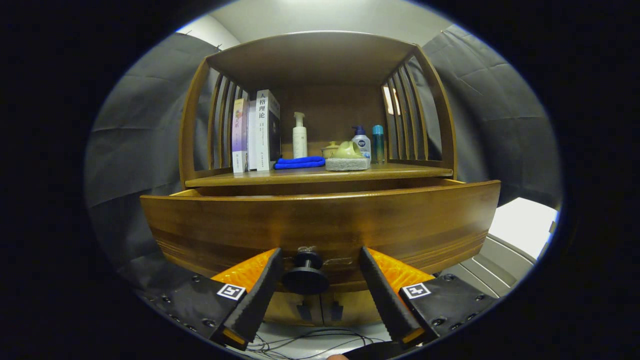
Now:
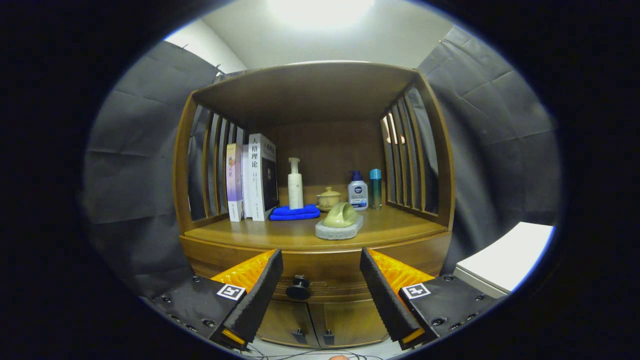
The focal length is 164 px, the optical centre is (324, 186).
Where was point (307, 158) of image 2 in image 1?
[311, 117]
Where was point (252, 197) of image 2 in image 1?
[257, 146]
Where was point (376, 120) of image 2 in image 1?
[378, 85]
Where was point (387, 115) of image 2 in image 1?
[388, 80]
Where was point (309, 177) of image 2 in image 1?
[312, 134]
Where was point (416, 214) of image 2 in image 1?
[419, 164]
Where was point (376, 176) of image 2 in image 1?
[378, 131]
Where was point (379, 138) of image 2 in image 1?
[381, 100]
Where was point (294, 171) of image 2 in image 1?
[299, 124]
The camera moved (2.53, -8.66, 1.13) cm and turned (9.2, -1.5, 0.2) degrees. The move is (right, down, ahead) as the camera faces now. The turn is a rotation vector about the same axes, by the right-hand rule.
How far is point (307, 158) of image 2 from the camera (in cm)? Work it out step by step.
Match in image 1: (311, 117)
Lens distortion: too large to triangulate
Depth by eye ≈ 58.3 cm
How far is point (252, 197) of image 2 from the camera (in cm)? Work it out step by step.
Match in image 1: (257, 146)
Lens distortion: too large to triangulate
Depth by eye ≈ 40.1 cm
